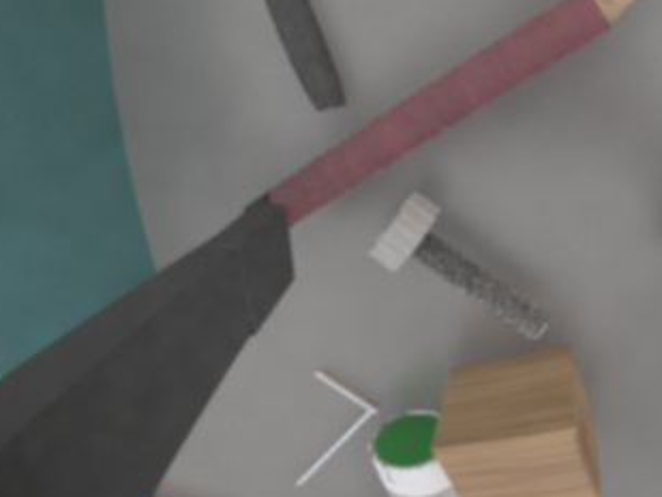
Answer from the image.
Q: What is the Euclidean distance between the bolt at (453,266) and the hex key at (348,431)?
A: 3.2in.
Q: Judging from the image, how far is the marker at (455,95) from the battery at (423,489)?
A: 4.4in.
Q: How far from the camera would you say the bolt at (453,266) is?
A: 5.1in.
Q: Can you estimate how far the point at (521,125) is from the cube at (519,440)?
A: 2.9in.
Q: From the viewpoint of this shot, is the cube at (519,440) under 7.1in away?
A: Yep.
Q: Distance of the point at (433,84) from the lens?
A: 4.6in.
